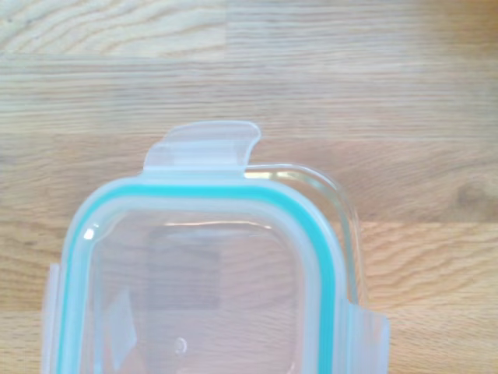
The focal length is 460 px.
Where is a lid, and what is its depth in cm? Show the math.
Pixel: (203, 266)
Endpoints: (64, 247), (358, 247)
Apparent size = 358 − 64 = 294 px
Physical size ≈ 16.9 cm
Distance = focal length × physical size ÷ apparent size = 460 × 16.9 ÷ 294 = 26.4 cm
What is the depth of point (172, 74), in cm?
29.2
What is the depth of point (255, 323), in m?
0.262
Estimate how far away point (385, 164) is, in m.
0.290
